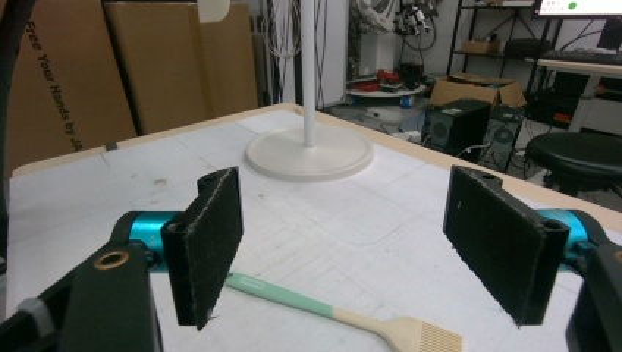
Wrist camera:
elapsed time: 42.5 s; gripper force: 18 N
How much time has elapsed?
42.5 seconds have elapsed.
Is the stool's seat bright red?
No, it's black.
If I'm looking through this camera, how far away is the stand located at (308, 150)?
20.3 inches
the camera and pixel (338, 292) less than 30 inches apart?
Yes
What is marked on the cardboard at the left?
It has printed words, including "Free Your Hands".
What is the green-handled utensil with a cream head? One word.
Brush
